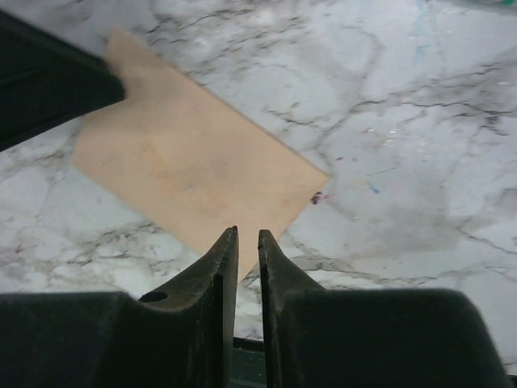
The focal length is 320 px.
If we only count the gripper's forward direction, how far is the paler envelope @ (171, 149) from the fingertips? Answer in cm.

8.4

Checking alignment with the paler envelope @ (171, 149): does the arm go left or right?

left

